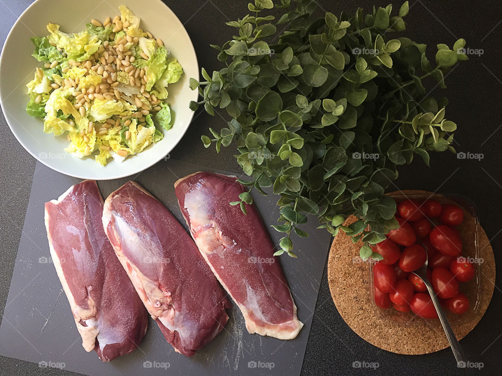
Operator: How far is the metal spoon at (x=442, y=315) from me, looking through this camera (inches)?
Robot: The camera is 25.1 inches from the metal spoon at (x=442, y=315).
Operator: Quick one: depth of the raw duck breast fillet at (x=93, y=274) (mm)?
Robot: Depth: 719 millimeters.
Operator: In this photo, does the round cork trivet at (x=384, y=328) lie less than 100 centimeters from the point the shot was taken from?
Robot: yes
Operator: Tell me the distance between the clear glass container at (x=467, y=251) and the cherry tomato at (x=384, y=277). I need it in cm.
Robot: Around 10.2 centimeters.
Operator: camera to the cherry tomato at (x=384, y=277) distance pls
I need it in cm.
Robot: Looks like 65.2 centimeters.
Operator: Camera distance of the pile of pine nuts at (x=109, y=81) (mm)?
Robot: The camera is 676 millimeters from the pile of pine nuts at (x=109, y=81).
